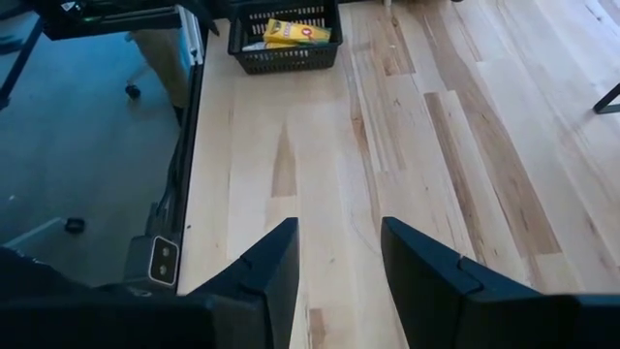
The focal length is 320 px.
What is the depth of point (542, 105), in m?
0.409
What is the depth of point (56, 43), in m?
1.911
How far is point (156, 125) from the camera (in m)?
1.521
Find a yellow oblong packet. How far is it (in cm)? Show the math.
Position in the image: (285, 32)
Edges: (267, 30), (329, 34)
Size in the image = √((329 - 267)² + (34 - 30)²) = 62 px
Actual size ≈ 9.4 cm
Distance from the camera = focal length × actual size / size in the image = 320 × 9.4 / 62 = 48.5 cm
